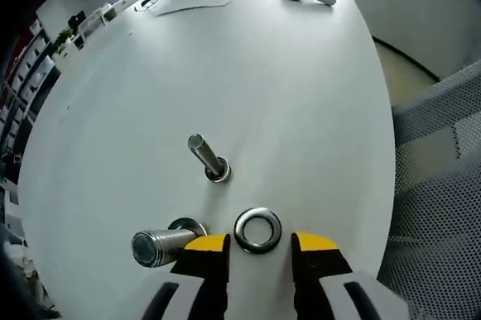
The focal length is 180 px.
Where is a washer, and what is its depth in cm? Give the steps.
Pixel: (262, 212)
Opposite edges: (233, 230), (281, 230)
Span in pixels = 281 - 233 = 48 px
Physical span ≈ 3.5 cm
Depth = focal length · physical span / span in pixels = 180 · 3.5 / 48 = 13.1 cm
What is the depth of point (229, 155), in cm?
15.0
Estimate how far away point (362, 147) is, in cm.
14.9
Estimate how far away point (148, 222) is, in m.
0.129
